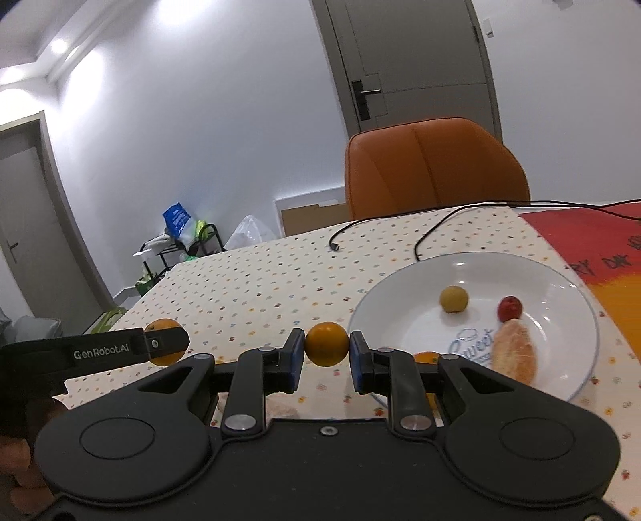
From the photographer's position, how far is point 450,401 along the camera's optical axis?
0.071 metres

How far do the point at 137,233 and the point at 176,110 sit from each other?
3.484 feet

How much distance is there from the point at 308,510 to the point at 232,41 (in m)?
1.991

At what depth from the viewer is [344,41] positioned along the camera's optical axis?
1.307 metres

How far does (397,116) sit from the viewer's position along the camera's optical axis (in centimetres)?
148.2

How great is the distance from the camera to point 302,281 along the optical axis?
1.354 ft

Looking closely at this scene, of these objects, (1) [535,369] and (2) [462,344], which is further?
(2) [462,344]

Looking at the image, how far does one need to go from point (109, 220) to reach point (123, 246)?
266 millimetres

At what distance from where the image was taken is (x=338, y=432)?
2.16 inches

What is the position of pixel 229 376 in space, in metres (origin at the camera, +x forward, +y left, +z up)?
(0.085, 0.031, -0.035)

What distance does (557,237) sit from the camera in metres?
0.343

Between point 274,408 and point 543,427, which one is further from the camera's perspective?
point 274,408

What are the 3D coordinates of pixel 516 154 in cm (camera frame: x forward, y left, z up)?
(129.8, -100.2, 59.5)

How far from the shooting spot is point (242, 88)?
149.9cm

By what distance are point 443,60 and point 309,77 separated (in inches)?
30.07

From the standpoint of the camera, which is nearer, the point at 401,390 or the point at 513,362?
the point at 401,390

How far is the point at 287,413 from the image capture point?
21.1cm
